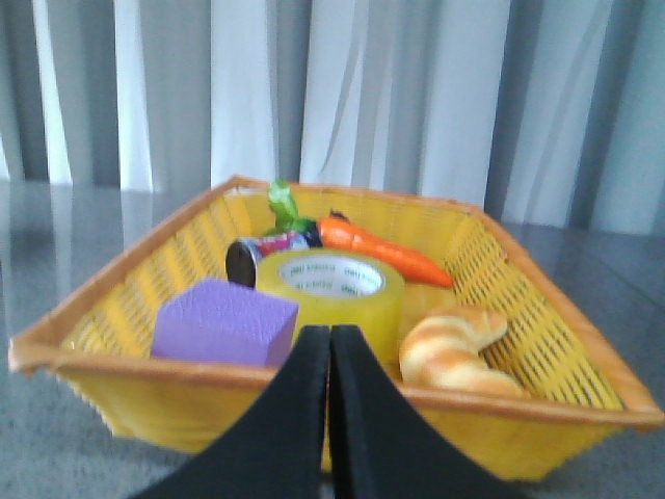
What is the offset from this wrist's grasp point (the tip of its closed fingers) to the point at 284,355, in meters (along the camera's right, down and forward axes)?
(-0.027, 0.032, 0.162)

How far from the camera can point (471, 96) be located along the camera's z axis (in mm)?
701

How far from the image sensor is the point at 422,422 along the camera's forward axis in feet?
0.244

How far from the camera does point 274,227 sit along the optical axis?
0.547 m

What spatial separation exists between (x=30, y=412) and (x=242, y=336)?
0.486 feet

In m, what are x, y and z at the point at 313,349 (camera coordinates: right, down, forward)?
(-0.003, 0.022, 0.098)

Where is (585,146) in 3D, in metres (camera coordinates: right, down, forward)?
(0.368, -0.131, 0.741)

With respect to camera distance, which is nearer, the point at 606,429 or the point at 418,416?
the point at 418,416

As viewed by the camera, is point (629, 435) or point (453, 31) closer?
point (629, 435)

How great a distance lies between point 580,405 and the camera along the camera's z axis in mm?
221

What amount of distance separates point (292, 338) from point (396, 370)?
85mm

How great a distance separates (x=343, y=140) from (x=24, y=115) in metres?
0.472

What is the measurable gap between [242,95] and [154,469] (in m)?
0.547

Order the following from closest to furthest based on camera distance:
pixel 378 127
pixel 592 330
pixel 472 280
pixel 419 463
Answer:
1. pixel 419 463
2. pixel 592 330
3. pixel 472 280
4. pixel 378 127

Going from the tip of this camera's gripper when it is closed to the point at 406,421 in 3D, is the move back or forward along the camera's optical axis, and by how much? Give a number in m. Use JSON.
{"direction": "back", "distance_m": 0.042}

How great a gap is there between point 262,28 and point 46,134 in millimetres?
360

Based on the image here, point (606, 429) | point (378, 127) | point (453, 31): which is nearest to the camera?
point (606, 429)

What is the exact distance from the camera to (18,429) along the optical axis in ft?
0.949

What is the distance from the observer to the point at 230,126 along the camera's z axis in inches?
28.92

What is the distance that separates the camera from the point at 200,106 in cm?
75.0

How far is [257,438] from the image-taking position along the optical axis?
70 millimetres

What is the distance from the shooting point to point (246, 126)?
0.728 metres

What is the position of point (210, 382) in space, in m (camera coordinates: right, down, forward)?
(-0.052, 0.064, 0.227)

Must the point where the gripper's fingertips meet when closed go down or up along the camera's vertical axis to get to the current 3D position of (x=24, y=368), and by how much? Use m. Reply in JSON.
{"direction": "down", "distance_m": 0.024}

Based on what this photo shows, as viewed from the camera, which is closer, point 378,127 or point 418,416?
point 418,416

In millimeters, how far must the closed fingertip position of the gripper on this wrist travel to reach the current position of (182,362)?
136

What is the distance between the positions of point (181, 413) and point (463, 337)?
0.611 feet
